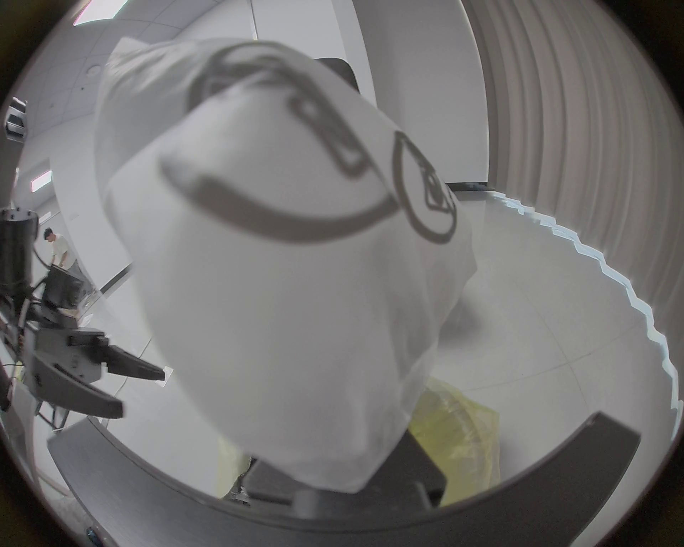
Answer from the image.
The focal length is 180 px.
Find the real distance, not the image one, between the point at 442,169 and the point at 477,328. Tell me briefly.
Somewhere around 167.3 centimetres.
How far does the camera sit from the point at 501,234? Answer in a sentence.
The camera is 80.1 centimetres from the point at 501,234.
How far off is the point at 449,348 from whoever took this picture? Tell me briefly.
Depth: 41.2 centimetres.
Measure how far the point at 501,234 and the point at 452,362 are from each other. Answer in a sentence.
It comes to 85.0 centimetres.
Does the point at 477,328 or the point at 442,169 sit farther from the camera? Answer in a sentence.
I think the point at 442,169.
